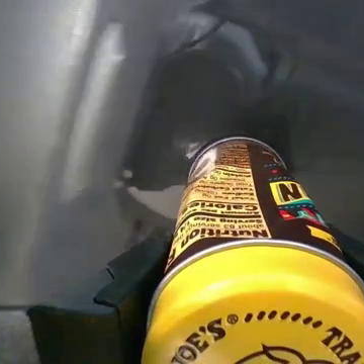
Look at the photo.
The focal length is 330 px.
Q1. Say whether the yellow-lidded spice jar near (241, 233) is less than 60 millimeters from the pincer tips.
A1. Yep

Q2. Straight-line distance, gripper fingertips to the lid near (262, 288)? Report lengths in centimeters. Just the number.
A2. 5.2

